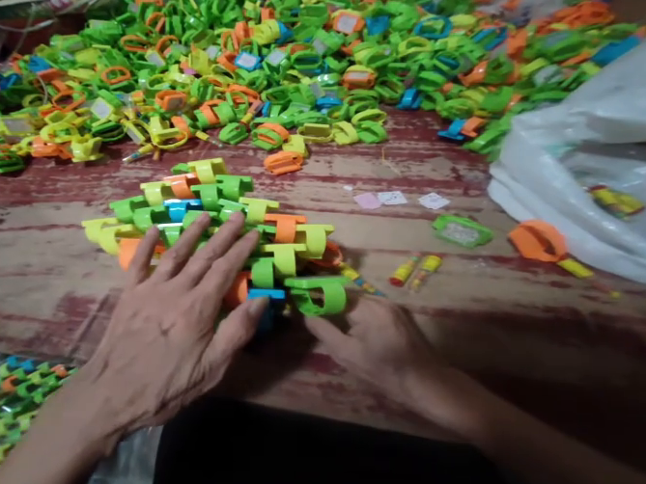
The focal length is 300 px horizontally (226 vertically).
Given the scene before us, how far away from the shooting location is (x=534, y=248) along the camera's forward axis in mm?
392

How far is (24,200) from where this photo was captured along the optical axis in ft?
1.165

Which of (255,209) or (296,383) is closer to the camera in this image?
(255,209)

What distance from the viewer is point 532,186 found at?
410 mm

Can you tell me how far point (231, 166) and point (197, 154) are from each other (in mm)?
79

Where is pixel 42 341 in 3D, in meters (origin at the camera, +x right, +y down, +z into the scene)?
(-0.276, 0.133, 0.272)

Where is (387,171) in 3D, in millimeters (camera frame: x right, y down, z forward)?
(92, -140, 464)

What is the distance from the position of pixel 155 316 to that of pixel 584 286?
1.352 ft

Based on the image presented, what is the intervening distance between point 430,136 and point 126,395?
1.890 feet

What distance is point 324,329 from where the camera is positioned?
0.859ft

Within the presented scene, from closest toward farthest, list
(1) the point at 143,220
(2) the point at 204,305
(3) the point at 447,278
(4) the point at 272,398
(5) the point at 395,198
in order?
1. (2) the point at 204,305
2. (1) the point at 143,220
3. (4) the point at 272,398
4. (3) the point at 447,278
5. (5) the point at 395,198

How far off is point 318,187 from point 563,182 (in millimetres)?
268

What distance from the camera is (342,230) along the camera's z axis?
0.387 metres

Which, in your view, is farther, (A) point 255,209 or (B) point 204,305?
(A) point 255,209

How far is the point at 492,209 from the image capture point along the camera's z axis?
0.438 metres

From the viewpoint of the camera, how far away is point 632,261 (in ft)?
1.270

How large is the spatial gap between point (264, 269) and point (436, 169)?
0.369 meters

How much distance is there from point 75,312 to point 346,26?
28.17 inches

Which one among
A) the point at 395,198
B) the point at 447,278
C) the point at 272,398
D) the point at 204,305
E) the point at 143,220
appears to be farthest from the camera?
the point at 395,198

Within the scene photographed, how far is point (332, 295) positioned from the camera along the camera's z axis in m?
0.215

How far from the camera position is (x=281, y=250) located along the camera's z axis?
9.15 inches

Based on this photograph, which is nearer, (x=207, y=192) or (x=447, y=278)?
(x=207, y=192)

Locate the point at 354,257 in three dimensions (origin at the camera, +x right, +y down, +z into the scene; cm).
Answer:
(3.2, 2.0, 37.0)
